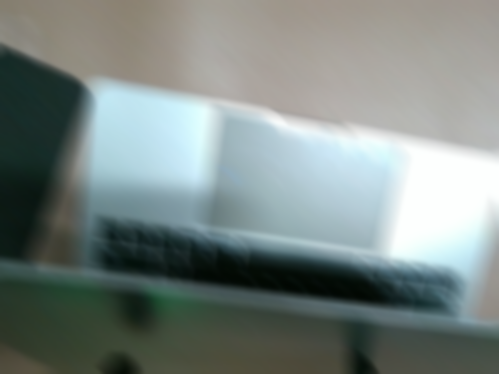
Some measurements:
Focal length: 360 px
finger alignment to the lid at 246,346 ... Right 0.1in / up 0.5in
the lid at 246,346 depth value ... 6.0in
